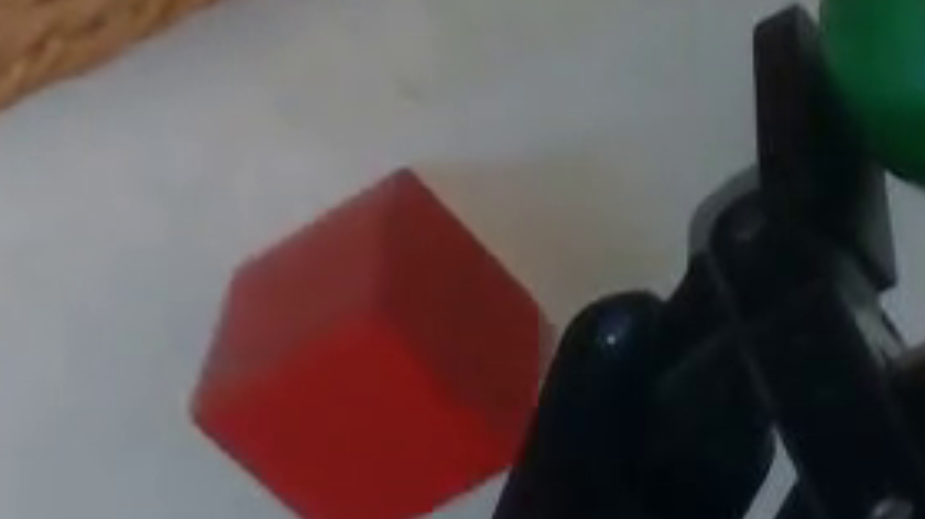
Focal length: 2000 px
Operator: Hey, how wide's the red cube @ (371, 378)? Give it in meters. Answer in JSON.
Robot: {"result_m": 0.067}
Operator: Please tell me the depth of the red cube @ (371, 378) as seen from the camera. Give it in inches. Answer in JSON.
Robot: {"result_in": 15.5}
